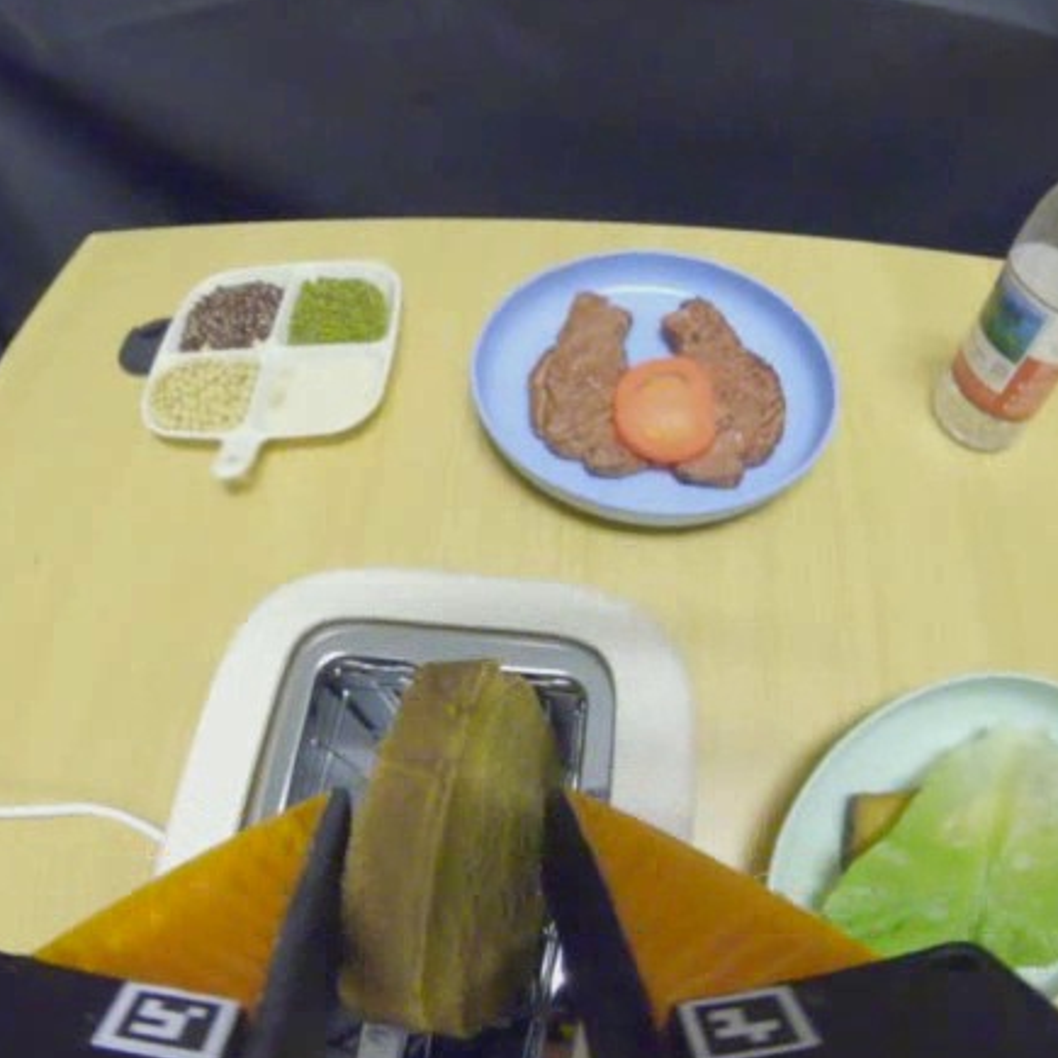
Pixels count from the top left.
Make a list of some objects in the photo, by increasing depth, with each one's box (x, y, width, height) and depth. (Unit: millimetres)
tomato slice: [613, 355, 102, 112], 403 mm
brown meat steak: [662, 297, 124, 192], 410 mm
brown meat steak: [528, 292, 119, 185], 428 mm
white divided dish: [139, 260, 262, 222], 446 mm
blue plate: [472, 251, 367, 277], 480 mm

